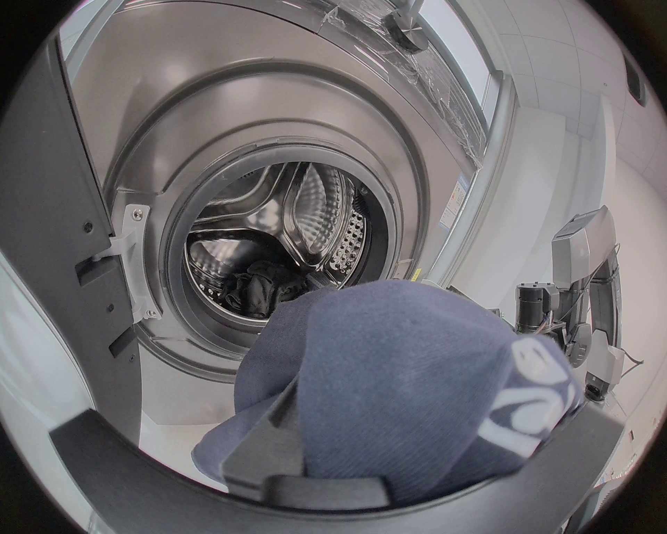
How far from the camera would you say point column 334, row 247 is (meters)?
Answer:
0.577
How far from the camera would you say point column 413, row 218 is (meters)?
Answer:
0.269
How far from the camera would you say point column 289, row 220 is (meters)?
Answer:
0.469
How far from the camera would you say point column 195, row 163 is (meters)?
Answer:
0.113
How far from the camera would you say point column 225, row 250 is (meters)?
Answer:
0.437
